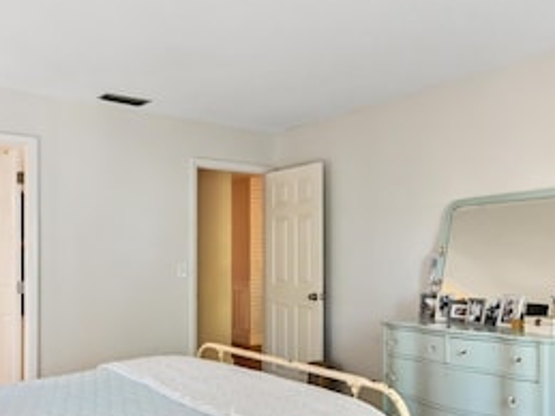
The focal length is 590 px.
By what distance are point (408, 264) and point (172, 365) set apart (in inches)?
80.6

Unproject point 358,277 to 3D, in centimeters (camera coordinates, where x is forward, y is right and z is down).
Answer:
(436, 61, 54)

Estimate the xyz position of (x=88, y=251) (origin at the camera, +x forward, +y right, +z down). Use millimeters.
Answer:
(4184, -1338, 331)

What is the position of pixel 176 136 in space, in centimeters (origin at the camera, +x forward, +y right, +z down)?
(466, -77, -53)

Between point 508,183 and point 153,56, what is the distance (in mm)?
2146

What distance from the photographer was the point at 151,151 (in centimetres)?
453

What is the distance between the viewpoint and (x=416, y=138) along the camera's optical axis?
4030mm

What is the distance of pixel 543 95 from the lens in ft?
10.9

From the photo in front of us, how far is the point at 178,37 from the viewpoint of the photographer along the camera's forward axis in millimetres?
3134

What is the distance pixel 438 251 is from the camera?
371 centimetres

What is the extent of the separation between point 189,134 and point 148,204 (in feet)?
2.19

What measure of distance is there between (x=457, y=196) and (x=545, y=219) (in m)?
0.61

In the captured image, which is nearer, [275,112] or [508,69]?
[508,69]

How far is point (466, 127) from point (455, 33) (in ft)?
2.61

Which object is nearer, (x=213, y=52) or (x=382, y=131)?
(x=213, y=52)

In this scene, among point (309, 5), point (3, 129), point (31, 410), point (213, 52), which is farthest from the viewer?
point (3, 129)

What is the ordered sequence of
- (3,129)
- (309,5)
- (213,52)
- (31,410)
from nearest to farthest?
(31,410) < (309,5) < (213,52) < (3,129)

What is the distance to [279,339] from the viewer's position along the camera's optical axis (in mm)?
4882

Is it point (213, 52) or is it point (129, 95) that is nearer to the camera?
point (213, 52)

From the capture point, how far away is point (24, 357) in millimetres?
3863

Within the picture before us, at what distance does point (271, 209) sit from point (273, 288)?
0.68 meters

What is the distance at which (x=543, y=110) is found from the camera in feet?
10.9

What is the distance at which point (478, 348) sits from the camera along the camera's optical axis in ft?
9.26
